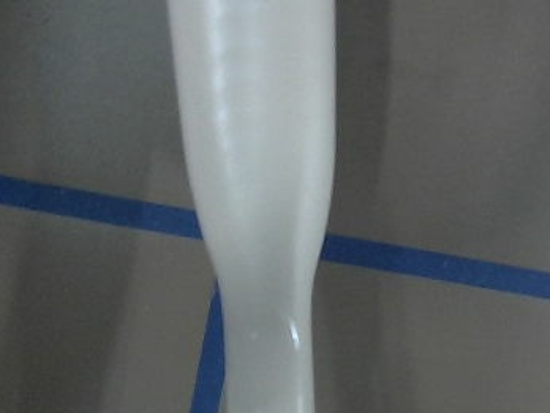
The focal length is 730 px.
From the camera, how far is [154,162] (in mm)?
234

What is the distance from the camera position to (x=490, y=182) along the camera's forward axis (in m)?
0.238

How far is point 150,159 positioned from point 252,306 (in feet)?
0.241

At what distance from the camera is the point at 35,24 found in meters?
0.220

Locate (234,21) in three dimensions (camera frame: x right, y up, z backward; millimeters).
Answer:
(-9, 41, -162)

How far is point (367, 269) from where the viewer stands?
0.247 metres

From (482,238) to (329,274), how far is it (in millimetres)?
53

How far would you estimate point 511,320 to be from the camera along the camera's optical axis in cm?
25.4

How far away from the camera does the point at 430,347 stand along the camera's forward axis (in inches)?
10.13

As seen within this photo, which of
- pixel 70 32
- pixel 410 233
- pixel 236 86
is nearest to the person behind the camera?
pixel 236 86

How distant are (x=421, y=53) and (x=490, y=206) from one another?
5.7 centimetres

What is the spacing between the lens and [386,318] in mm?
253

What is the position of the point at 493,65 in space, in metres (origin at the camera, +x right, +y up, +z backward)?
(0.068, 0.044, -0.225)

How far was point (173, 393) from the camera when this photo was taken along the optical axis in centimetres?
26.1

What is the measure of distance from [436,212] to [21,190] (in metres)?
0.134

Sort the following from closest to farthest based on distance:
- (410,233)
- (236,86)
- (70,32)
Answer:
(236,86) < (70,32) < (410,233)

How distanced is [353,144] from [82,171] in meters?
0.086

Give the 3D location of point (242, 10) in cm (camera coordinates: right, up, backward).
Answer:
(-0.7, 4.3, -16.2)

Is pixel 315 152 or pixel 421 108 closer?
pixel 315 152

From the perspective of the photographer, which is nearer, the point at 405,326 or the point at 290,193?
the point at 290,193

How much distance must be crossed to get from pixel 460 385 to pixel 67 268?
0.473 ft

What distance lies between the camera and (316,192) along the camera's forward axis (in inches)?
7.10

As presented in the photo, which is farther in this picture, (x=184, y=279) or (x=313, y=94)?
(x=184, y=279)
